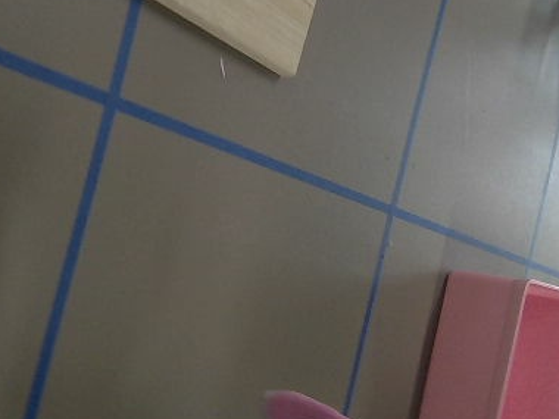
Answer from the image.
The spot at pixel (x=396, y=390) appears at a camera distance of 33 inches.
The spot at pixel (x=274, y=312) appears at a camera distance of 26 inches.
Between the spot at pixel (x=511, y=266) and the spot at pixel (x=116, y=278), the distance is 28 inches.
